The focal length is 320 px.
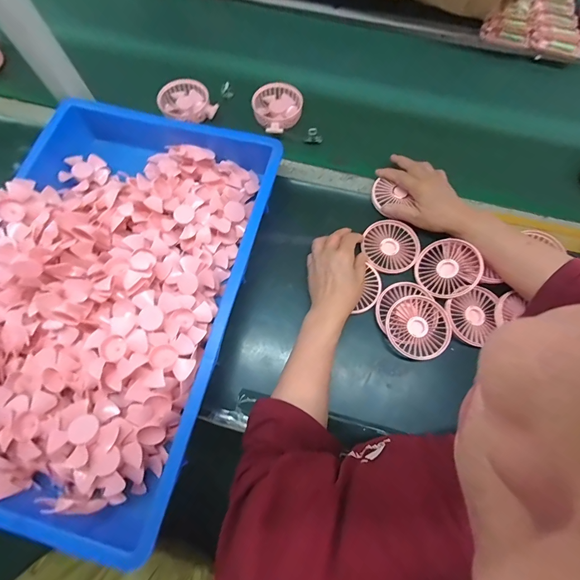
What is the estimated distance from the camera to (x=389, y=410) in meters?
0.429

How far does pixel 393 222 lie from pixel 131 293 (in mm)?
399

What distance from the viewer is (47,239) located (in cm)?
43.4

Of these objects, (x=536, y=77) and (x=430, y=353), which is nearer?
(x=430, y=353)

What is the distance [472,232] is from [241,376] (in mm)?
390

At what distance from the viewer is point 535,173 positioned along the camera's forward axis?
0.587m

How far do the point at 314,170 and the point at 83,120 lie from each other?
0.391 metres

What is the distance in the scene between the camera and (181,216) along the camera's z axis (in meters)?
0.475

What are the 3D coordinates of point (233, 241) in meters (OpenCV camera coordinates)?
(-0.086, -0.074, 0.483)

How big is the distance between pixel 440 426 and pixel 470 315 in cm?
16.3

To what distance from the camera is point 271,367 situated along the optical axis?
458 mm

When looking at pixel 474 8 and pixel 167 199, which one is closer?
pixel 167 199

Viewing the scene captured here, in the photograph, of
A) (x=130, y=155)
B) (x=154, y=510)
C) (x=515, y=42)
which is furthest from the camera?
(x=515, y=42)

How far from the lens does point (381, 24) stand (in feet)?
2.286

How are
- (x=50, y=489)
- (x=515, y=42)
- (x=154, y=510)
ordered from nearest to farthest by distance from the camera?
1. (x=154, y=510)
2. (x=50, y=489)
3. (x=515, y=42)

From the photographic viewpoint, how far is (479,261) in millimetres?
446

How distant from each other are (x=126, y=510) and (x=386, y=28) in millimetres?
986

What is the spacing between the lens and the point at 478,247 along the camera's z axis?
1.507 ft

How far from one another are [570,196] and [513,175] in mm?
106

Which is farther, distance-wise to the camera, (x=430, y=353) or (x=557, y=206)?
(x=557, y=206)

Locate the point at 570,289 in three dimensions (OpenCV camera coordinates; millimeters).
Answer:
(355, -1, 401)

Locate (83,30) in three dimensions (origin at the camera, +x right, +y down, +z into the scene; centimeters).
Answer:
(-44.6, -55.9, 68.5)

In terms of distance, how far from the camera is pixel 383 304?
470mm
